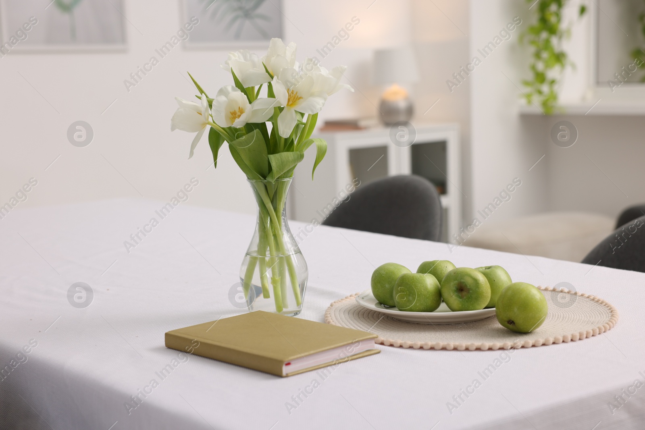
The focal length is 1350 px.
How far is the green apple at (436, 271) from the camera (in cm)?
208.9
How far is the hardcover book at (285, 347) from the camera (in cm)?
191.9
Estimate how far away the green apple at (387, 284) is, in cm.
208.5
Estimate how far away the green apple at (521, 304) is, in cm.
195.7
